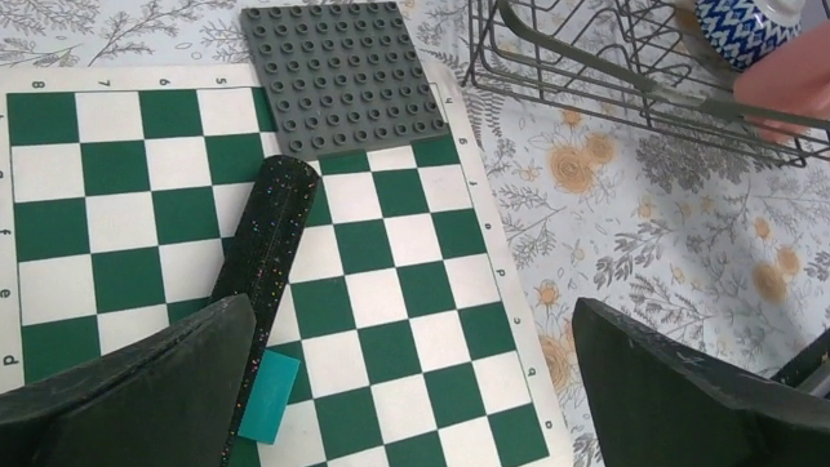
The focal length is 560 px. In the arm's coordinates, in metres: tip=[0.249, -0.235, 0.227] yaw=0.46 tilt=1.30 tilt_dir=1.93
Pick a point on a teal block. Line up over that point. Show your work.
Teal block: pixel (269, 396)
Spot straight below the gripper: (293, 403)
Gap right in the picture ≈ -0.016 m
Gap up in the picture ≈ 0.001 m
Picture right, in the arm's axes = (cos(yaw), sin(yaw)) = (cos(0.46), sin(0.46)) = (0.896, 0.444)
Picture up, in the arm's axes = (-sin(yaw), cos(yaw)) = (-0.444, 0.896)
Move = gap right · picture right + gap up · picture up = -0.016 · (0.896, 0.444) + 0.001 · (-0.444, 0.896) = (-0.015, -0.006) m
New position = tip + move = (0.249, -0.235) + (-0.015, -0.006) = (0.234, -0.241) m
Distance to move = √((-0.015)² + (-0.006)²) = 0.016 m
Lined up to begin with (within 0.02 m)? 0.016 < 0.02, so yes
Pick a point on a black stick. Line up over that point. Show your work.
Black stick: pixel (269, 249)
Spot straight below the gripper: (293, 403)
Gap right in the picture ≈ -0.027 m
Gap up in the picture ≈ 0.081 m
Picture right, in the arm's axes = (cos(yaw), sin(yaw)) = (cos(0.46), sin(0.46)) = (0.896, 0.444)
Picture up, in the arm's axes = (-sin(yaw), cos(yaw)) = (-0.444, 0.896)
Move = gap right · picture right + gap up · picture up = -0.027 · (0.896, 0.444) + 0.081 · (-0.444, 0.896) = (-0.060, 0.061) m
New position = tip + move = (0.249, -0.235) + (-0.060, 0.061) = (0.189, -0.174) m
Distance to move = √((-0.060)² + 0.061²) = 0.086 m
Lined up to begin with (within 0.02 m)? 0.086 ≥ 0.02, so no
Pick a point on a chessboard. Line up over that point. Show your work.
Chessboard: pixel (382, 314)
Spot straight below the gripper: (293, 403)
Gap right in the picture ≈ 0.053 m
Gap up in the picture ≈ 0.061 m
Picture right, in the arm's axes = (cos(yaw), sin(yaw)) = (cos(0.46), sin(0.46)) = (0.896, 0.444)
Picture up, in the arm's axes = (-sin(yaw), cos(yaw)) = (-0.444, 0.896)
Move = gap right · picture right + gap up · picture up = 0.053 · (0.896, 0.444) + 0.061 · (-0.444, 0.896) = (0.020, 0.078) m
New position = tip + move = (0.249, -0.235) + (0.020, 0.078) = (0.269, -0.157) m
Distance to move = √(0.020² + 0.078²) = 0.081 m
Lined up to begin with (within 0.02 m)? 0.081 ≥ 0.02, so no
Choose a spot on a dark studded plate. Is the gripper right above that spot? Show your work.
Dark studded plate: pixel (345, 79)
Spot straight below the gripper: (293, 403)
Gap right in the picture ≈ 0.015 m
Gap up in the picture ≈ 0.233 m
Picture right, in the arm's axes = (cos(yaw), sin(yaw)) = (cos(0.46), sin(0.46)) = (0.896, 0.444)
Picture up, in the arm's axes = (-sin(yaw), cos(yaw)) = (-0.444, 0.896)
Move = gap right · picture right + gap up · picture up = 0.015 · (0.896, 0.444) + 0.233 · (-0.444, 0.896) = (-0.090, 0.215) m
New position = tip + move = (0.249, -0.235) + (-0.090, 0.215) = (0.159, -0.020) m
Distance to move = √((-0.090)² + 0.215²) = 0.233 m
Lined up (within 0.02 m)? 0.233 ≥ 0.02, so no
